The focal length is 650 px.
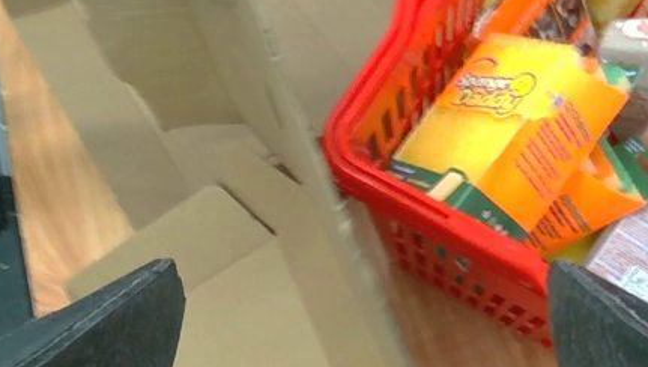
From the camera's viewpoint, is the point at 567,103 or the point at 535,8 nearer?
the point at 567,103

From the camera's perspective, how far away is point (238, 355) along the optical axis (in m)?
0.51

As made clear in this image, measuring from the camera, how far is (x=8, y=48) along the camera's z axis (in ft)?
2.08

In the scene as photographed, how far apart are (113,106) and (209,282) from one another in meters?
0.19

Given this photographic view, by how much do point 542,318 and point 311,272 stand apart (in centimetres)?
20.3

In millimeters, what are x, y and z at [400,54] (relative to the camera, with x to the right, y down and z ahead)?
(40, -66, 332)

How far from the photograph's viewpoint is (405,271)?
52.8 centimetres

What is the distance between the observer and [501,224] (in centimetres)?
37.0

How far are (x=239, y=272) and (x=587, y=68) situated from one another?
31.3 cm

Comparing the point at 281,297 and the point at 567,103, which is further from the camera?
the point at 281,297

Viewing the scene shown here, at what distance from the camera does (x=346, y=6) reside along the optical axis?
0.63 m

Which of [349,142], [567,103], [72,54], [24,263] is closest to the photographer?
[349,142]

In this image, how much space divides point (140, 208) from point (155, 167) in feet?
0.13

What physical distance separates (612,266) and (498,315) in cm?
9.6

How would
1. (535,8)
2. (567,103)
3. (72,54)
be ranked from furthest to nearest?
(72,54)
(535,8)
(567,103)

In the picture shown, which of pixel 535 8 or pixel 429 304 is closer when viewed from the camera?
pixel 535 8

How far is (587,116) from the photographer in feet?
1.24

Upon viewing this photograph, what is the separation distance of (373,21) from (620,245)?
317 millimetres

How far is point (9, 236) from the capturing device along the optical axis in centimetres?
56.0

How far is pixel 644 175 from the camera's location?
43.4cm

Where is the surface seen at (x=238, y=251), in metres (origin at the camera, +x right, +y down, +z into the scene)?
(-0.070, 0.057, 0.544)

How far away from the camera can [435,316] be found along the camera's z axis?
0.52 meters

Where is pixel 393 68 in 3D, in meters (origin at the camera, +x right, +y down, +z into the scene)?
(0.036, -0.059, 0.332)
